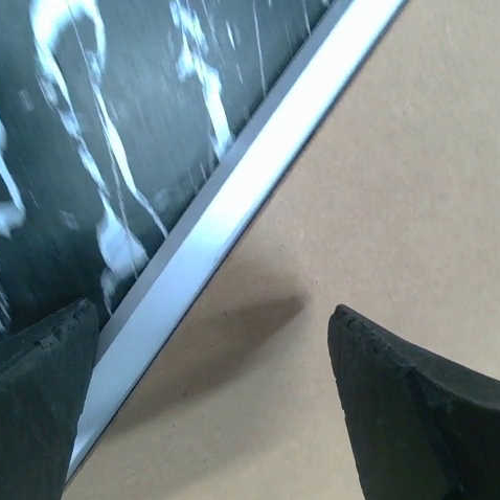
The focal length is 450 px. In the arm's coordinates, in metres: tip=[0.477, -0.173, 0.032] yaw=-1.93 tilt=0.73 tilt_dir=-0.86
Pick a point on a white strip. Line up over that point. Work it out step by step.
White strip: pixel (228, 201)
Going straight down, the gripper lands at: (207, 305)
Offset right in the picture ≈ 0.008 m
Offset up in the picture ≈ 0.034 m
Picture right, in the arm's axes = (cos(yaw), sin(yaw)) = (cos(-1.93), sin(-1.93)) = (-0.352, -0.936)
Picture up, in the arm's axes = (-sin(yaw), cos(yaw)) = (0.936, -0.352)
Move = offset right · picture right + offset up · picture up = 0.008 · (-0.352, -0.936) + 0.034 · (0.936, -0.352) = (0.029, -0.019) m
Target = tip + move = (0.477, -0.173) + (0.029, -0.019) = (0.506, -0.192) m
Length of the move = √(0.029² + (-0.019)²) = 0.035 m
Already lined up (within 0.02 m)? 0.035 ≥ 0.02, so no
